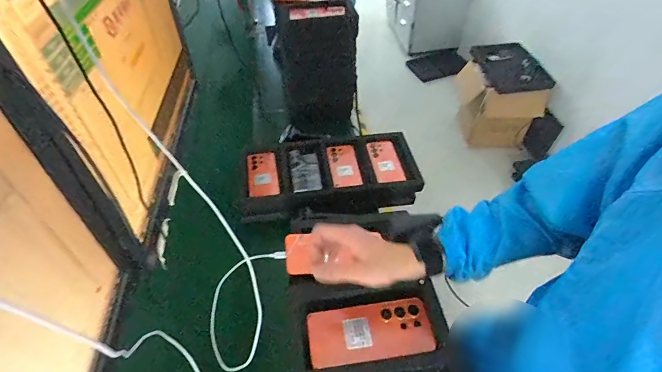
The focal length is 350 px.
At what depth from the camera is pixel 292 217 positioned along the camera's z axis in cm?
92.5

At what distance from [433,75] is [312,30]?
1.581m

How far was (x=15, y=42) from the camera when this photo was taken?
0.213 meters

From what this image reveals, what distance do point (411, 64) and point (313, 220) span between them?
207.0 cm

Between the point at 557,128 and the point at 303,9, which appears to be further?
the point at 557,128

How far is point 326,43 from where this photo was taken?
1198 millimetres

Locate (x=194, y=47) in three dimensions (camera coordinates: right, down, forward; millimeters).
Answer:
(-391, -397, 990)

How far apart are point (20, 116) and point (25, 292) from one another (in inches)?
4.26

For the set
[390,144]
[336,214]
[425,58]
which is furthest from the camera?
[425,58]

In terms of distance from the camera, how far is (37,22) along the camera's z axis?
0.233m

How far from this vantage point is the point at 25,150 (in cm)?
21.0

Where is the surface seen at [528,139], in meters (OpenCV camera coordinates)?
(1.013, -0.240, 1.806)

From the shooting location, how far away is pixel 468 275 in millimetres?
437

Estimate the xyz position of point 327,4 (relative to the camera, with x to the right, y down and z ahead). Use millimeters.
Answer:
(-12, -555, 1068)

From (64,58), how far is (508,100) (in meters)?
1.862

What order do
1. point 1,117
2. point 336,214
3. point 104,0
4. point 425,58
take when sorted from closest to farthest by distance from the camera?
point 1,117
point 104,0
point 336,214
point 425,58

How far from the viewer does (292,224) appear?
927mm

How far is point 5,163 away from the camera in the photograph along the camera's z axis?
0.196 m

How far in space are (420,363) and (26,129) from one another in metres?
0.474

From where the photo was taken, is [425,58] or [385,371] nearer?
[385,371]

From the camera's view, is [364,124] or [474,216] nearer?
[474,216]

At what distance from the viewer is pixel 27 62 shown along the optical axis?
223 mm

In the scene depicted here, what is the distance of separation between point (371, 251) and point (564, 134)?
1.696 m
